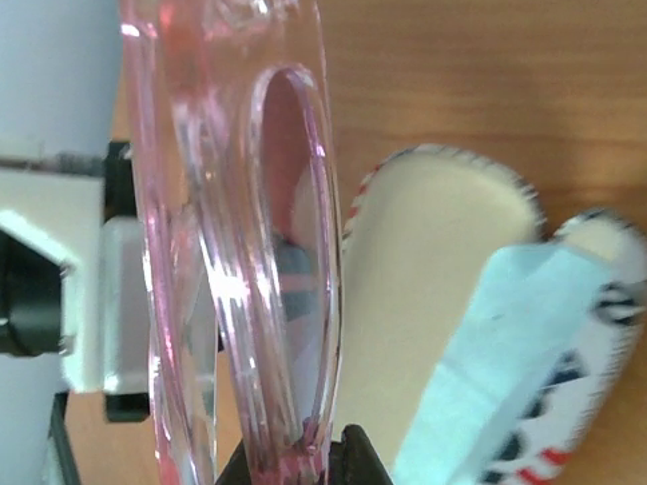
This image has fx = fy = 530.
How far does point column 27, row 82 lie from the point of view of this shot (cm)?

59.9 centimeters.

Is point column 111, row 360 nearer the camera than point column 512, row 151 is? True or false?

True.

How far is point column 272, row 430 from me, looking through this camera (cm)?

7.8 centimeters.

